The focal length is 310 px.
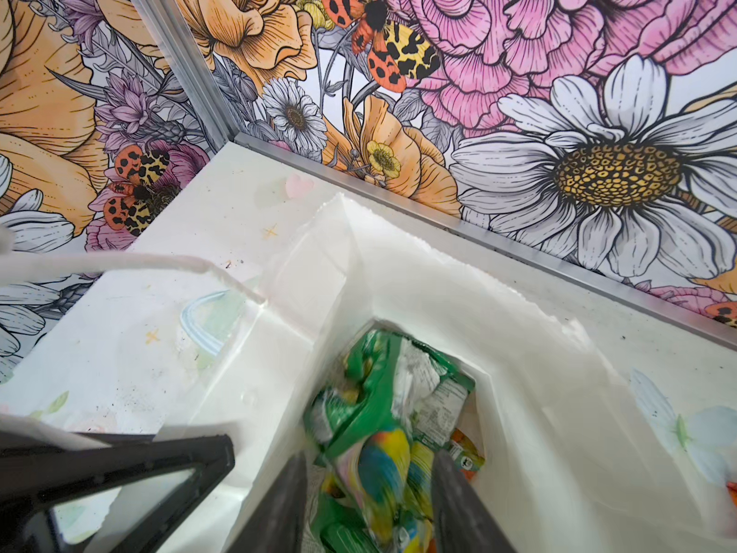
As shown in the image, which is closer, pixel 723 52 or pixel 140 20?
pixel 723 52

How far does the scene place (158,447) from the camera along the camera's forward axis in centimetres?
11.7

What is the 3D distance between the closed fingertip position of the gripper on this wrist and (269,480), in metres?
0.098

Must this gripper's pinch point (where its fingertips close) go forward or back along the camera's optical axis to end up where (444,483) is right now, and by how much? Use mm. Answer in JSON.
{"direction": "back", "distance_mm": 17}

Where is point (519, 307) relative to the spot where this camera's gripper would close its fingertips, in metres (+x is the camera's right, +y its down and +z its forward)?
(0.062, -0.044, 0.032)

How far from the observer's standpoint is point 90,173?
1.576 ft

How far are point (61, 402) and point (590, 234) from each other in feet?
2.343

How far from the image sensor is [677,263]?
0.359 meters

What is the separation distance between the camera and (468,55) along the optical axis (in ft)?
1.039

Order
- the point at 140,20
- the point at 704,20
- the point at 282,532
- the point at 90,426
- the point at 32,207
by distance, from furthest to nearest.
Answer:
1. the point at 140,20
2. the point at 32,207
3. the point at 90,426
4. the point at 704,20
5. the point at 282,532

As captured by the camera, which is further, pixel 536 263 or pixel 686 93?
pixel 536 263

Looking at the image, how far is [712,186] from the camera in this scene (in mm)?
287

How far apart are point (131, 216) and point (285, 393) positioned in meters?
0.570

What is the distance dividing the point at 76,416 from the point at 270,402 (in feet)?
1.383

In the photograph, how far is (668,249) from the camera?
35.2cm

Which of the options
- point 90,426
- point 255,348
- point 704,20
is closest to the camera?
point 255,348

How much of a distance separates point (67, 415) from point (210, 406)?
0.426 m

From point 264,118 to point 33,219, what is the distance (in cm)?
36.6

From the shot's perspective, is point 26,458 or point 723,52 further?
point 723,52

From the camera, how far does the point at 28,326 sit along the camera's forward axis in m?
0.475

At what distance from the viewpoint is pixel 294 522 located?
0.074 meters

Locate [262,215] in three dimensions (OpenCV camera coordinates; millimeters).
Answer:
(-174, -91, 512)

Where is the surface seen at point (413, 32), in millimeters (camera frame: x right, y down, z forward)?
(46, -231, 328)

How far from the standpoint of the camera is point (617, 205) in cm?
34.6

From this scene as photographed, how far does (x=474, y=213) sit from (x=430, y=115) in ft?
0.499

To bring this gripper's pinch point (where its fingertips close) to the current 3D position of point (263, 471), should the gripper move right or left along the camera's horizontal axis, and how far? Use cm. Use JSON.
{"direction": "left", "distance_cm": 5.2}

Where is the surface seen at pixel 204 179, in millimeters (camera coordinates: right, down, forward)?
(-293, -159, 562)
